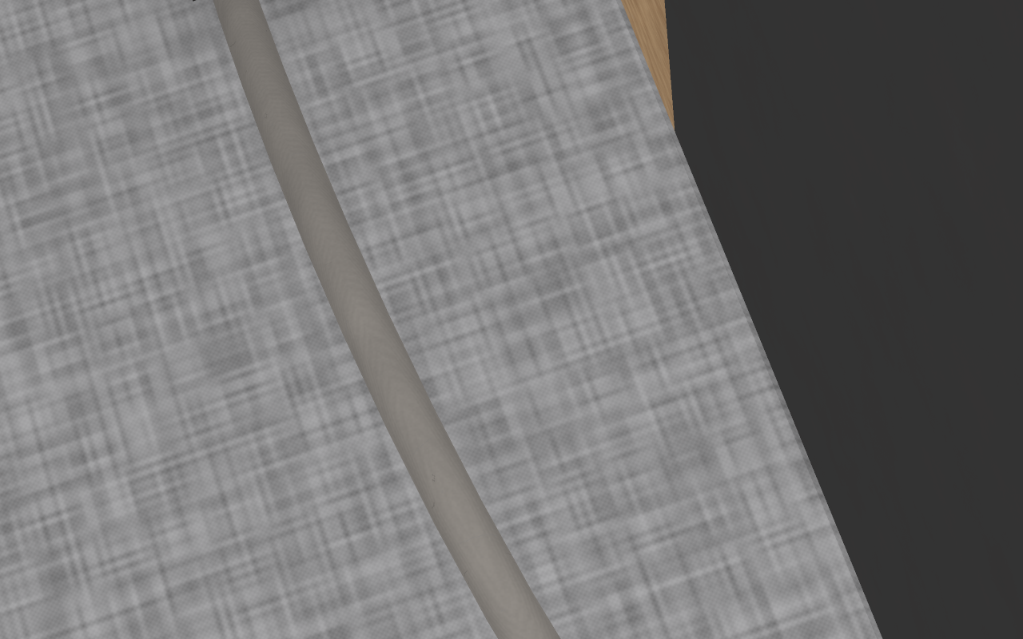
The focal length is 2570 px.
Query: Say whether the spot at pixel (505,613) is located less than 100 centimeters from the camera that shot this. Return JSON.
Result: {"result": true}
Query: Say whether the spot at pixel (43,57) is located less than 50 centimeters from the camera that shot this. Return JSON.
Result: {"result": false}
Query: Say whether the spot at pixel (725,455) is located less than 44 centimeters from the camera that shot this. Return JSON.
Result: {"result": false}
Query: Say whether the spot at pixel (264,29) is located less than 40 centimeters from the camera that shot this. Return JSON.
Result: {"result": false}
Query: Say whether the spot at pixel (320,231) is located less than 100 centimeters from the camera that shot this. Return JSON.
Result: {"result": true}
